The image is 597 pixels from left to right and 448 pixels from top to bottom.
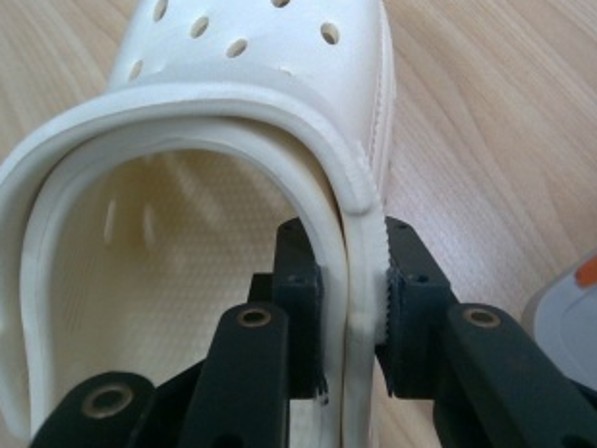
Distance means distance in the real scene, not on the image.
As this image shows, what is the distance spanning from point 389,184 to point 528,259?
0.07 metres

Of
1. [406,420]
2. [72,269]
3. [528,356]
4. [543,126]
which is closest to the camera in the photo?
[528,356]

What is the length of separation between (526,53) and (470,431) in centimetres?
19.7

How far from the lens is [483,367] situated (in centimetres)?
5.8

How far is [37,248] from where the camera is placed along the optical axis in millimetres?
75

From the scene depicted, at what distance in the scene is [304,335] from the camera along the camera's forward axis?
0.07 metres

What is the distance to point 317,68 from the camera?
9.5 cm

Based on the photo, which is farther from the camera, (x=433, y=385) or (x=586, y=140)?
(x=586, y=140)

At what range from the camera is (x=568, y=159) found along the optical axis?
0.18m

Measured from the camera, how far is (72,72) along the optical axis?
23.9 centimetres

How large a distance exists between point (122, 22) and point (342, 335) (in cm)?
24.0

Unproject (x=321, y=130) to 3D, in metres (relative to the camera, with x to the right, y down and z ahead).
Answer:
(0.004, -0.016, 0.072)

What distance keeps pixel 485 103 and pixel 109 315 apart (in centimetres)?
18.2

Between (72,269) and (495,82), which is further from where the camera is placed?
(495,82)

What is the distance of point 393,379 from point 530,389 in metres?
0.03

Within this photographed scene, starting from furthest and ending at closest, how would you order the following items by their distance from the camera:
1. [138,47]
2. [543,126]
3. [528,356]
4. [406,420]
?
[543,126] → [406,420] → [138,47] → [528,356]

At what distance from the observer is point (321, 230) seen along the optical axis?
0.08 metres

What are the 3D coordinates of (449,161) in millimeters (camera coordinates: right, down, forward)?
(69, -29, 191)

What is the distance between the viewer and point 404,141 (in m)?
0.20

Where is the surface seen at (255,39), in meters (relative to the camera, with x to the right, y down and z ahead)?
(-0.010, -0.044, 0.100)

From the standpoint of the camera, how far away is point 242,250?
0.17 metres

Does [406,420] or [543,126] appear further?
[543,126]

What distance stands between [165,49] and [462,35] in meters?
0.16
